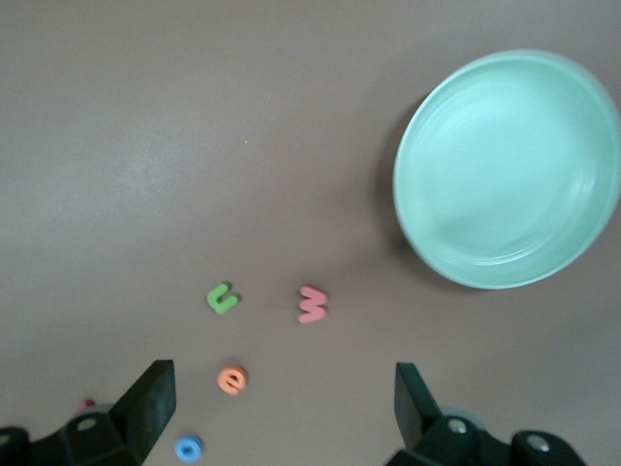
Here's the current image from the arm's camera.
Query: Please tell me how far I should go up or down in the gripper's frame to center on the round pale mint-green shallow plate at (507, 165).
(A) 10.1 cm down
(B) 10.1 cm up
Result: B
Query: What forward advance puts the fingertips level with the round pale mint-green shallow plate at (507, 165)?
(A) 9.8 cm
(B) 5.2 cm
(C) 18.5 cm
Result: C
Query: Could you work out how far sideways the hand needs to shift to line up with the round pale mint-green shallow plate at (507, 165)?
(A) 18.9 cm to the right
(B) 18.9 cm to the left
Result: A
